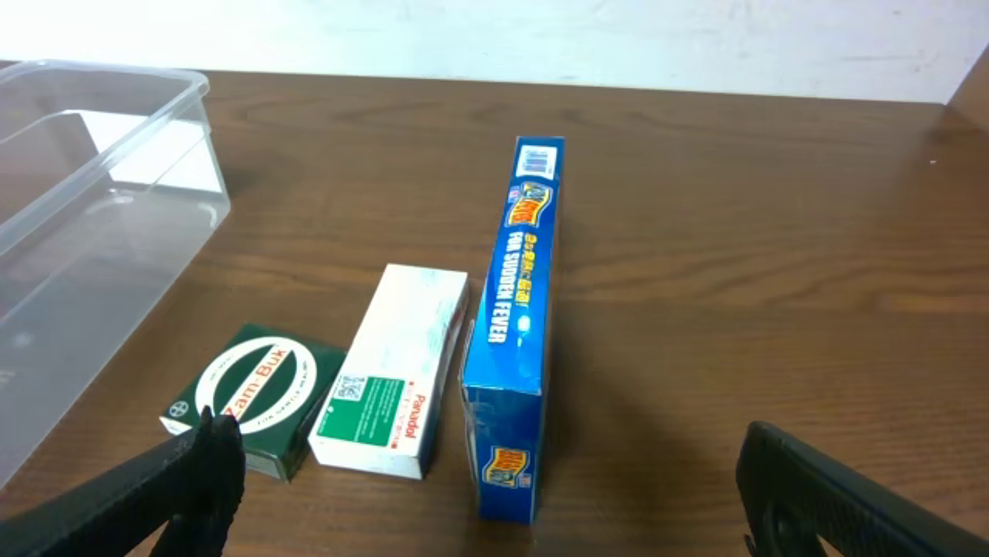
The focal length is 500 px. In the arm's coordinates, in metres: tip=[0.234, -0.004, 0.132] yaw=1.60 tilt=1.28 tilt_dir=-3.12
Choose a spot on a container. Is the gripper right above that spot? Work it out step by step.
Container: at (115, 201)
Where the gripper would land: below the picture
Gap right in the picture ≈ -0.196 m
Gap up in the picture ≈ 0.171 m
Picture right, in the arm's axes = (cos(yaw), sin(yaw)) = (cos(1.60), sin(1.60)) = (-0.029, 1.000)
Picture up, in the arm's axes = (-sin(yaw), cos(yaw)) = (-1.000, -0.029)
Move = gap right · picture right + gap up · picture up = -0.196 · (-0.029, 1.000) + 0.171 · (-1.000, -0.029) = (-0.165, -0.201) m
Target = tip + move = (0.234, -0.004) + (-0.165, -0.201) = (0.069, -0.205) m
Distance to move = √((-0.165)² + (-0.201)²) = 0.260 m
Lined up (within 0.02 m)? 0.260 ≥ 0.02, so no
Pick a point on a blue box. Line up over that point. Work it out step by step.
Blue box: at (506, 361)
Where the gripper would land: below the picture
Gap right in the picture ≈ 0.005 m
Gap up in the picture ≈ 0.056 m
Picture right, in the arm's axes = (cos(yaw), sin(yaw)) = (cos(1.60), sin(1.60)) = (-0.029, 1.000)
Picture up, in the arm's axes = (-sin(yaw), cos(yaw)) = (-1.000, -0.029)
Move = gap right · picture right + gap up · picture up = 0.005 · (-0.029, 1.000) + 0.056 · (-1.000, -0.029) = (-0.056, 0.003) m
Target = tip + move = (0.234, -0.004) + (-0.056, 0.003) = (0.178, -0.001) m
Distance to move = √((-0.056)² + 0.003²) = 0.056 m
Lined up before moving (within 0.02 m)? 0.056 ≥ 0.02, so no
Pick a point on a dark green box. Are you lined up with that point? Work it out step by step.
Dark green box: at (266, 381)
Where the gripper would land: below the picture
Gap right in the picture ≈ -0.109 m
Gap up in the picture ≈ 0.100 m
Picture right, in the arm's axes = (cos(yaw), sin(yaw)) = (cos(1.60), sin(1.60)) = (-0.029, 1.000)
Picture up, in the arm's axes = (-sin(yaw), cos(yaw)) = (-1.000, -0.029)
Move = gap right · picture right + gap up · picture up = -0.109 · (-0.029, 1.000) + 0.100 · (-1.000, -0.029) = (-0.097, -0.112) m
Target = tip + move = (0.234, -0.004) + (-0.097, -0.112) = (0.137, -0.116) m
Distance to move = √((-0.097)² + (-0.112)²) = 0.148 m
Lined up (within 0.02 m)? 0.148 ≥ 0.02, so no
